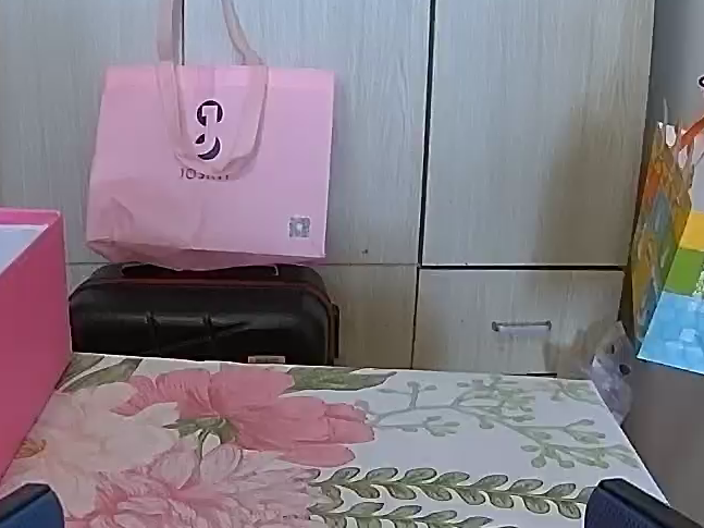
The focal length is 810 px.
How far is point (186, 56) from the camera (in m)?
1.097
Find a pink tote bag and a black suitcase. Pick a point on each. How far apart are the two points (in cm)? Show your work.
Pink tote bag: at (212, 168), depth ~ 103.3 cm
Black suitcase: at (201, 315), depth ~ 100.7 cm
Offset in the image plane ~ 19.0 cm
Depth offset = 103.3 - 100.7 = 2.6 cm
Total distance = sqrt(offset in the image plane**2 + depth offset**2) = sqrt(19.0**2 + 2.6**2) = 19.2 cm
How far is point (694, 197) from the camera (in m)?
0.790
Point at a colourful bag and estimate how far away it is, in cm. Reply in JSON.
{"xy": [696, 277], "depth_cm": 80.5}
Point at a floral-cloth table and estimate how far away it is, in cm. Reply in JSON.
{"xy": [365, 516], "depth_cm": 41.7}
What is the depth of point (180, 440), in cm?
47.7
